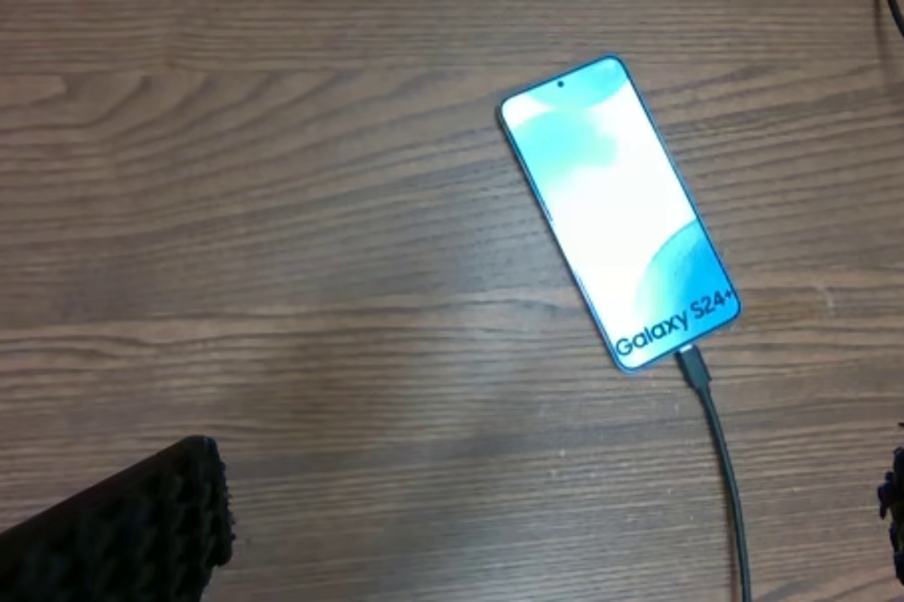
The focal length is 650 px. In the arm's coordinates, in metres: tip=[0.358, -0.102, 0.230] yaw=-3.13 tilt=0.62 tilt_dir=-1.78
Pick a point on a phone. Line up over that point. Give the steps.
Phone: pixel (621, 212)
Spot straight below the gripper: (462, 380)
Gap right in the picture ≈ 0.080 m
Gap up in the picture ≈ 0.088 m
Picture right, in the arm's axes = (cos(yaw), sin(yaw)) = (cos(-3.13), sin(-3.13)) = (-1.000, -0.012)
Picture up, in the arm's axes = (-sin(yaw), cos(yaw)) = (0.012, -1.000)
Move = gap right * picture right + gap up * picture up = 0.080 * (-1.000, -0.012) + 0.088 * (0.012, -1.000) = (-0.079, -0.089) m
Goal = tip + move = (0.358, -0.102) + (-0.079, -0.089) = (0.279, -0.191) m
Length of the move = sqrt((-0.079)^2 + (-0.089)^2) = 0.119 m
Already lined up (within 0.02 m)? 0.119 >= 0.02, so no
